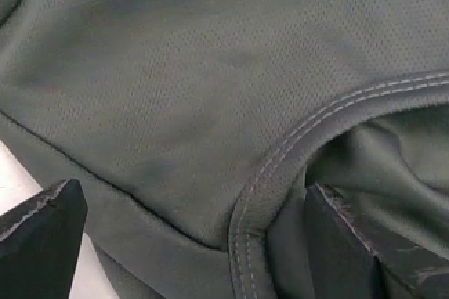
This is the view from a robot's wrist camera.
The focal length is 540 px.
1. Is the gap between the fingertips and the dark fabric at (213,4) smaller than 10 cm?
Yes
